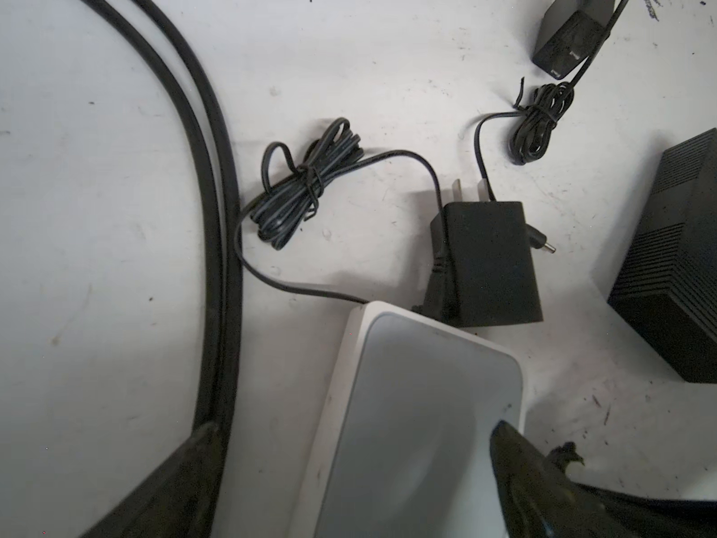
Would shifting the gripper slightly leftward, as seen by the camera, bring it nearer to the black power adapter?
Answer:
no
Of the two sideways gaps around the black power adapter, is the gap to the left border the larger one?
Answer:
yes
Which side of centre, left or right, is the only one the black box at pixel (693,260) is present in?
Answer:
right
